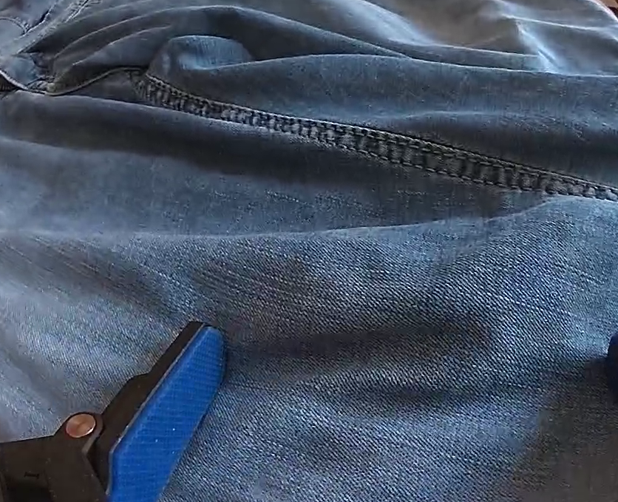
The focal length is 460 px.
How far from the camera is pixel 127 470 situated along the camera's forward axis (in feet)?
0.247

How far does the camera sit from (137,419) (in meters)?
0.085

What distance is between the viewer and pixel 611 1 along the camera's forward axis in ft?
4.625

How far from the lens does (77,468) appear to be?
2.71 inches

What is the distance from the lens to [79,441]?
7.6cm
